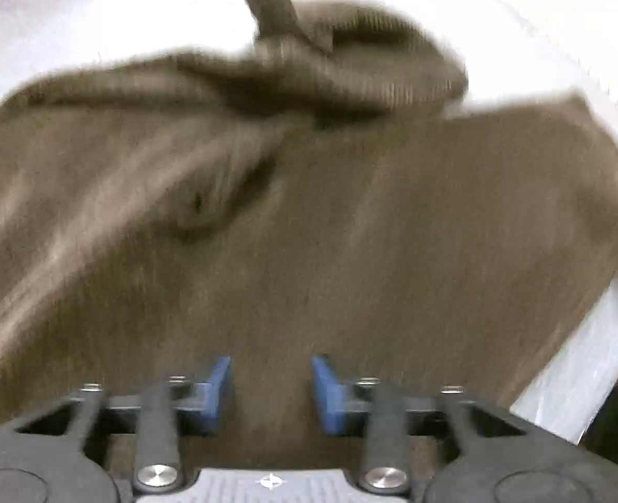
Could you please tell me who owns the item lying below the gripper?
Sorry, the photo can't tell me that.
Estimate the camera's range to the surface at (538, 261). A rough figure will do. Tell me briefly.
29 cm.
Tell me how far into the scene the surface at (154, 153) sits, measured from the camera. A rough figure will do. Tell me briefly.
Approximately 26 cm.
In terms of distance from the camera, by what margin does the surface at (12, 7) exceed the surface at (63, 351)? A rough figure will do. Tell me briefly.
Something like 21 cm.
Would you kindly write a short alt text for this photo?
A robot gripper with blue fingertips hovers over a crumpled brown cloth on a pale surface.
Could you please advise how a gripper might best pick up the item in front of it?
Gently pinch a raised fold.
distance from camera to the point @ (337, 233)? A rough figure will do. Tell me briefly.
The depth is 25 cm.
